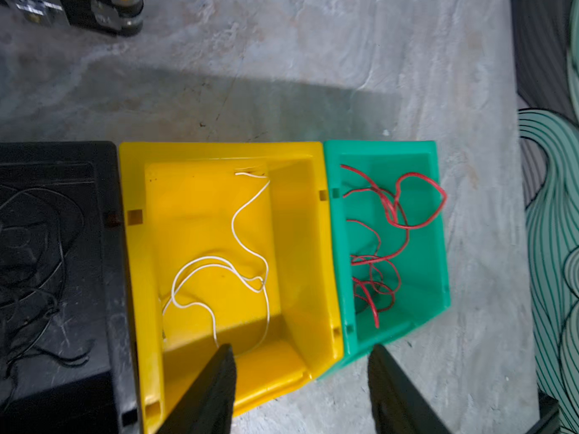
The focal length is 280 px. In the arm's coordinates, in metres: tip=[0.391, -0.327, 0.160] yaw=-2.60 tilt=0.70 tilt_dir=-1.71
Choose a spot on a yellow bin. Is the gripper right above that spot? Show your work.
Yellow bin: at (209, 154)
Going straight down, the gripper lands at: (209, 274)
Gap right in the picture ≈ -0.015 m
Gap up in the picture ≈ 0.076 m
Picture right, in the arm's axes = (cos(yaw), sin(yaw)) = (cos(-2.60), sin(-2.60)) = (-0.857, -0.516)
Picture up, in the arm's axes = (-sin(yaw), cos(yaw)) = (0.516, -0.857)
Move = gap right * picture right + gap up * picture up = -0.015 * (-0.857, -0.516) + 0.076 * (0.516, -0.857) = (0.052, -0.057) m
New position = tip + move = (0.391, -0.327) + (0.052, -0.057) = (0.443, -0.384) m
Distance to move = sqrt(0.052^2 + (-0.057)^2) = 0.077 m
Lined up (within 0.02 m)? 0.077 >= 0.02, so no
